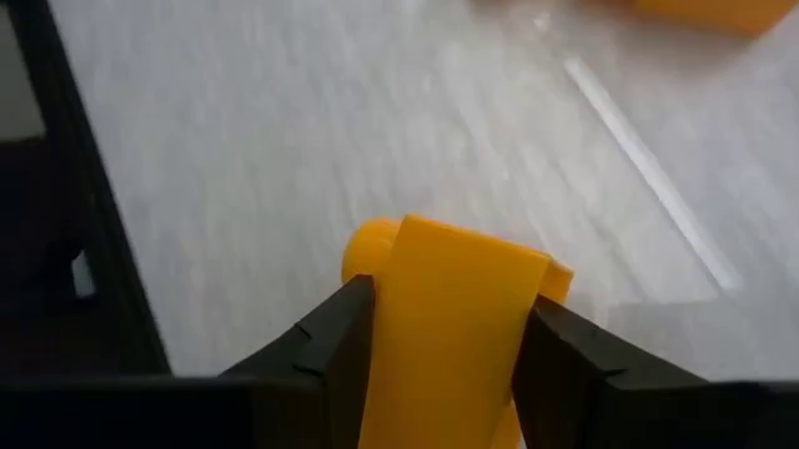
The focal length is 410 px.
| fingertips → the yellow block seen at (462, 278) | 22 millimeters |
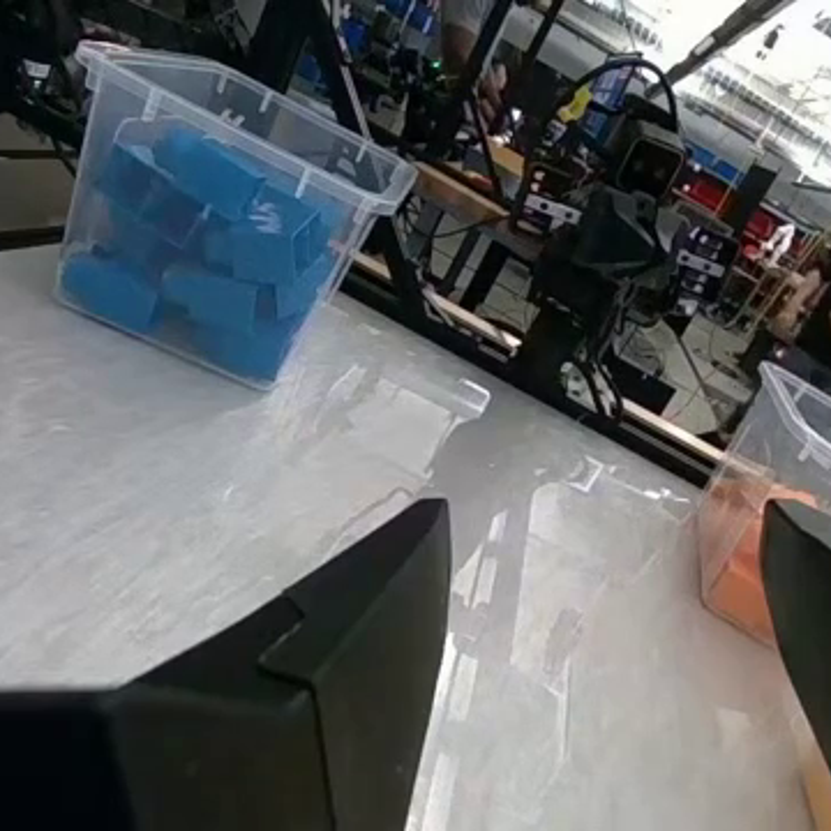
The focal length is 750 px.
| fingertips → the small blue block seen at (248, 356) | 396 millimeters |
